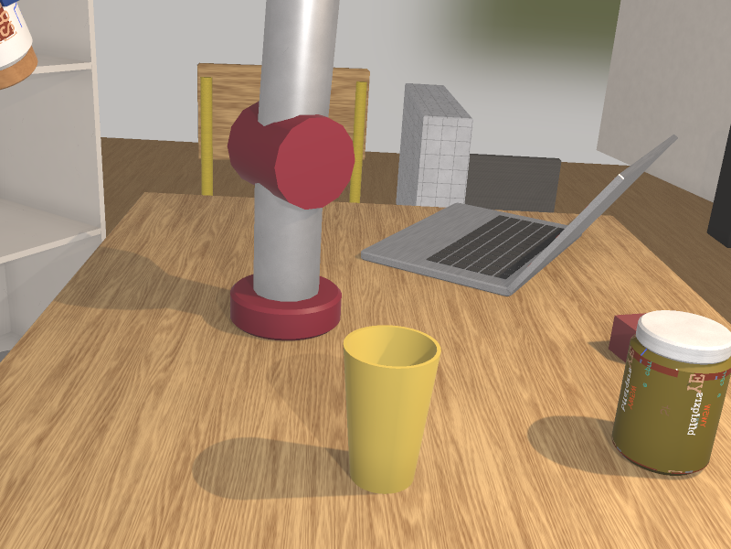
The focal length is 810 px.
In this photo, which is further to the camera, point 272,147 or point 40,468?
point 272,147

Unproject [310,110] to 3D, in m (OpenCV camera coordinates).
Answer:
(-0.053, -0.158, 0.781)

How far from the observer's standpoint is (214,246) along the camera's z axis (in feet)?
3.597

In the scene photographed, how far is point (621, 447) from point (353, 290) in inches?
15.97

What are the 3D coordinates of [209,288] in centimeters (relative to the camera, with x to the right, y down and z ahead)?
(-18.4, 1.7, 95.7)

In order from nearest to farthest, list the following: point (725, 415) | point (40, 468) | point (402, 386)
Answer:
point (402, 386)
point (40, 468)
point (725, 415)

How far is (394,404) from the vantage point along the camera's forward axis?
569mm

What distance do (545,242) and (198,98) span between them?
1084mm

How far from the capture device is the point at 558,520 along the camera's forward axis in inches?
23.18

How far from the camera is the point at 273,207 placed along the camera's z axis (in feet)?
2.664

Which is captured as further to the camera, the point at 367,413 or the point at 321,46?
the point at 321,46

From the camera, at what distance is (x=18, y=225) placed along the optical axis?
4.866 ft

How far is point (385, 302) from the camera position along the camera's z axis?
95.1 cm

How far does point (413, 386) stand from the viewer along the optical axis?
567mm

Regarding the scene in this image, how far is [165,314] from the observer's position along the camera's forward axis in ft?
2.892

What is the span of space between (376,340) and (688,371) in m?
0.237

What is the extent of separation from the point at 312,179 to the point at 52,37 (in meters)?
0.869
